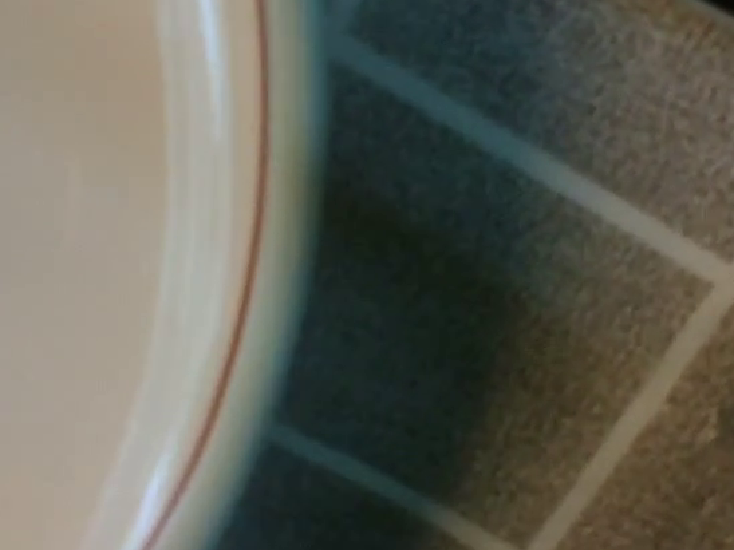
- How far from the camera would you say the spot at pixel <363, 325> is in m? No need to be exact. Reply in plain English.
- The depth of the spot at pixel <363, 325> is 0.12m.
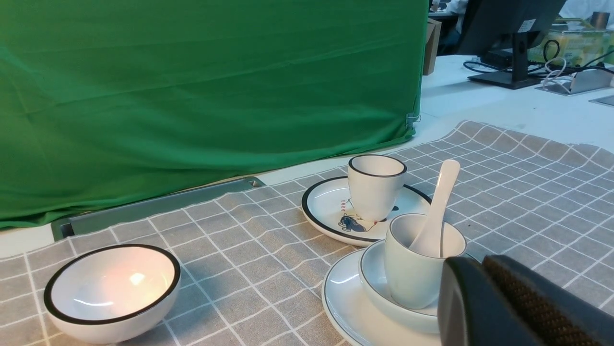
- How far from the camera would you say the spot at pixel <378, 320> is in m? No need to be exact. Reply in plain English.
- The depth of the spot at pixel <378, 320> is 0.43m.
